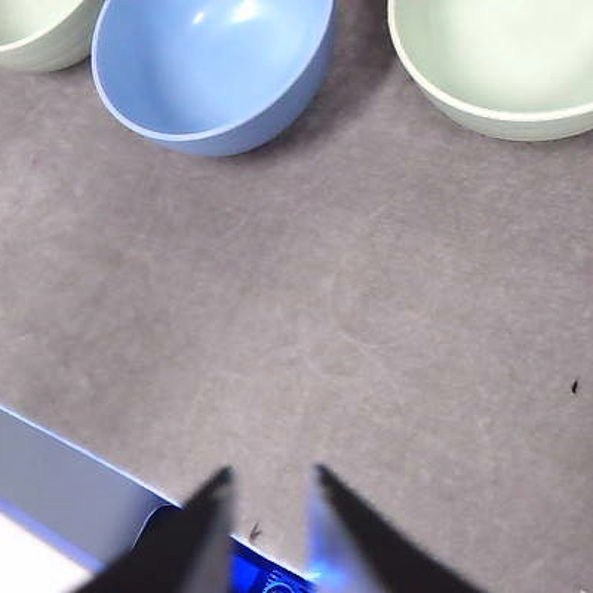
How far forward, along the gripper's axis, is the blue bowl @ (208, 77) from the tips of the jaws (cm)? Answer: 31.8 cm
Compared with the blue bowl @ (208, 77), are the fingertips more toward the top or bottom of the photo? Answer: bottom
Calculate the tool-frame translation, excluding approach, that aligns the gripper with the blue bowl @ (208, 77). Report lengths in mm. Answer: left: 38 mm, then up: 81 mm
